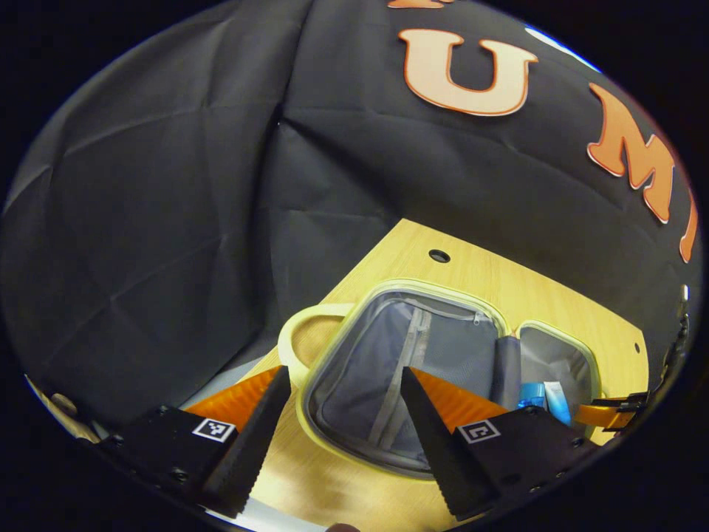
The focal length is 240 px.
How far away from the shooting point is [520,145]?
0.34 metres

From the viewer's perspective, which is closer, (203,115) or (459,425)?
(459,425)

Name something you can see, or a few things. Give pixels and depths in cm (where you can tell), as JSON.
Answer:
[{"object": "bottle", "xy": [529, 394]}, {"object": "suitcase", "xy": [326, 348], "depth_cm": 22.2}]

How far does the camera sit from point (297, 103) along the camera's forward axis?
19.13 inches

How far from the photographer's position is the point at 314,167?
604 mm

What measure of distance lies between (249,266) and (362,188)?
42.8 cm

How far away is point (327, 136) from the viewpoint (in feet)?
1.78

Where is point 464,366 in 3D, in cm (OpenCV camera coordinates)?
(13.8, 14.1, 24.5)

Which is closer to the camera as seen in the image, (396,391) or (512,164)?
(396,391)

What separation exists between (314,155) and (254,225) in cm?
29.0

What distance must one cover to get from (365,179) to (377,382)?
56.0 centimetres

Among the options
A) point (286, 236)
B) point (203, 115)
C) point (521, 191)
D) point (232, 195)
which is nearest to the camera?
point (203, 115)

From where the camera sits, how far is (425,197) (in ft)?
1.84

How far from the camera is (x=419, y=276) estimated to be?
452 mm

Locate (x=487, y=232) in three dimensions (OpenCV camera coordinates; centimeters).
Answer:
(34.6, -10.0, 53.5)

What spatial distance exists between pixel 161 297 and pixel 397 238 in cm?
62.8

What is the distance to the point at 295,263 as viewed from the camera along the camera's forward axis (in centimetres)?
73.9

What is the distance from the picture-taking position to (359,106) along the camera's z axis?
448 mm
